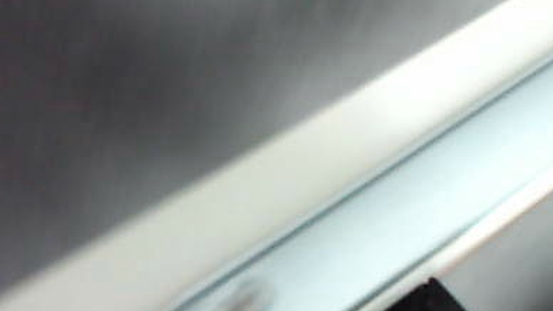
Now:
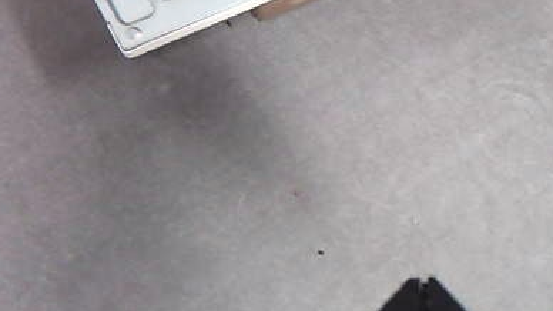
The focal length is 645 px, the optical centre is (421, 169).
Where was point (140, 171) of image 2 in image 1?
out of view
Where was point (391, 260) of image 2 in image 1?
out of view
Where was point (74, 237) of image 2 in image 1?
out of view
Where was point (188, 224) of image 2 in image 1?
out of view
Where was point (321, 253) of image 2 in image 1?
out of view
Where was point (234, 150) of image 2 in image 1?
out of view
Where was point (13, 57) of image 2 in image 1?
out of view
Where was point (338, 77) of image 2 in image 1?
out of view
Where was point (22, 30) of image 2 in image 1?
out of view
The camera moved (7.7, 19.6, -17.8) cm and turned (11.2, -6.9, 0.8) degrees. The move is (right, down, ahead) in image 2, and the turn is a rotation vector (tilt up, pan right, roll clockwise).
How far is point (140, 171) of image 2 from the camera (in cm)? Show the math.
Match in image 1: out of view, so can't triangulate
Depth by eye ≈ 35.7 cm
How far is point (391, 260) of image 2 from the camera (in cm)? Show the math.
Match in image 1: out of view, so can't triangulate
Depth by eye ≈ 36.9 cm
